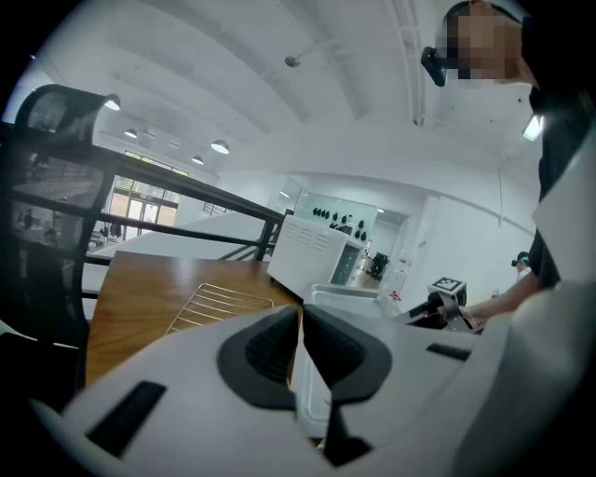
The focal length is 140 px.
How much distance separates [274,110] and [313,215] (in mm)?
3262

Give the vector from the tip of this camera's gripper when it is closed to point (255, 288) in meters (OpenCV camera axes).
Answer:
(-0.148, 0.124, 0.334)

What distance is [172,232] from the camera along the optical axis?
0.49 meters

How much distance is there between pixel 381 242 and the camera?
5.38m

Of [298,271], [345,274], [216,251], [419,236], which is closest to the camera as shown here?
[298,271]

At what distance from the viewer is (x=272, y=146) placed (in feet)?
11.56

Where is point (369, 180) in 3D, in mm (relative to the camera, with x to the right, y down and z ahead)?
(1213, -934, 2125)

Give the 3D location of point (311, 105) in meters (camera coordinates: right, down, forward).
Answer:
(0.314, -2.863, 2.423)

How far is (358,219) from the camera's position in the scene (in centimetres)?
385.6

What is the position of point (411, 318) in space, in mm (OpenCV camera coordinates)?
(206, 150, 190)

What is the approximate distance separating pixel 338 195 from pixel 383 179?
88.76 inches

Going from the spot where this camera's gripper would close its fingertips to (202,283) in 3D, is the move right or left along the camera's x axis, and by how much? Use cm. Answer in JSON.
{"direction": "left", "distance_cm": 27.9}

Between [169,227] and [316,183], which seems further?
[316,183]

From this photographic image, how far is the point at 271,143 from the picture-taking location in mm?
3578

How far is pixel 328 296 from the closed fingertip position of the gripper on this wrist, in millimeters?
240

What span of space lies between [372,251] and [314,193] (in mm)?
3552

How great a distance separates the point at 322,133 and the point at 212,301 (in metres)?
3.45

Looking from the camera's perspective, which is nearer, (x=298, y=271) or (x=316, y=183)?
(x=298, y=271)

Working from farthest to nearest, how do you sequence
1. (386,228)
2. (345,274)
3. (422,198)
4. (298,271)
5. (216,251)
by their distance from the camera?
(386,228), (422,198), (216,251), (345,274), (298,271)

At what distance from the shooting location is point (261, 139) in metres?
3.93

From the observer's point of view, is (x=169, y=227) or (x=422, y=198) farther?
(x=422, y=198)

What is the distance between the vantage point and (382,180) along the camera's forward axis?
6.362ft

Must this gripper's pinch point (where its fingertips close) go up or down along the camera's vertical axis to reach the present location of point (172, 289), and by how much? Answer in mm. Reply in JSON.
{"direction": "down", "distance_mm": 79}

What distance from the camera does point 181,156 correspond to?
4071 mm

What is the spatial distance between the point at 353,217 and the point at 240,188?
12.194 ft

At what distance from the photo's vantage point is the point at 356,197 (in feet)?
12.57

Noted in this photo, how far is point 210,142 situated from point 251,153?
6.227ft
